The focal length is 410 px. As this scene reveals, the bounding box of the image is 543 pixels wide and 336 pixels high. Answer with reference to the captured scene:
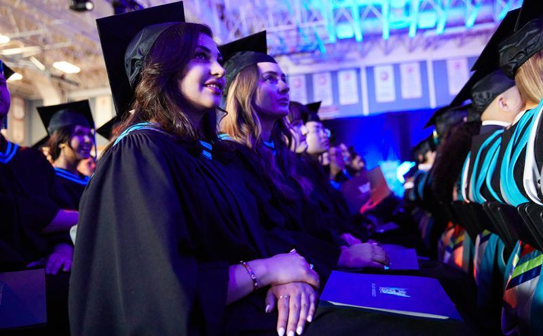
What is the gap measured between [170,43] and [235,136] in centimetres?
81

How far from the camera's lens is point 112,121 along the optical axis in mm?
2760

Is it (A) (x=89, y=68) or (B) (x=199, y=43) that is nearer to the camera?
(B) (x=199, y=43)

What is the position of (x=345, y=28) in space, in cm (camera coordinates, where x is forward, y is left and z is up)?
(1080, -196, 366)

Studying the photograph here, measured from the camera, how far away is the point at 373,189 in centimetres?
434

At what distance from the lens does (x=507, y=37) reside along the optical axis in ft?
6.28

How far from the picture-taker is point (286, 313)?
1197 mm

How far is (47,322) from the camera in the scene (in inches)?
78.1

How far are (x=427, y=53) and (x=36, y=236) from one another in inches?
449

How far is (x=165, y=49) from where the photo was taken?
150cm

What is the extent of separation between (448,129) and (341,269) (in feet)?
7.96

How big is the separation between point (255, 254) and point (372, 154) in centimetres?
1096

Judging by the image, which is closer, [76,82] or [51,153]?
[51,153]

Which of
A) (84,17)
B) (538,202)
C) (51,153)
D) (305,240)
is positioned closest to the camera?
(538,202)

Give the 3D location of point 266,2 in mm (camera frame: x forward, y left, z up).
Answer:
(10062, 125, 4062)

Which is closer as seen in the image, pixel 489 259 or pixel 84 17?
pixel 489 259

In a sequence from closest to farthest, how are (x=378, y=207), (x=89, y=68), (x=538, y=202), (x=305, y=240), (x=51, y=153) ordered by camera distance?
1. (x=538, y=202)
2. (x=305, y=240)
3. (x=51, y=153)
4. (x=378, y=207)
5. (x=89, y=68)

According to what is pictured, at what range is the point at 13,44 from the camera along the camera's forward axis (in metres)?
11.4

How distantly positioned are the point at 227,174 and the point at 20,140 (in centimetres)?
1490

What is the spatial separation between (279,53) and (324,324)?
10649mm

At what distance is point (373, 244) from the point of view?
6.61 feet

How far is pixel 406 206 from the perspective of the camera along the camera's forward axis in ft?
25.5

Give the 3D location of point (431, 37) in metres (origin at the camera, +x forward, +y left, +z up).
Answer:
(11.48, -4.47, 3.65)
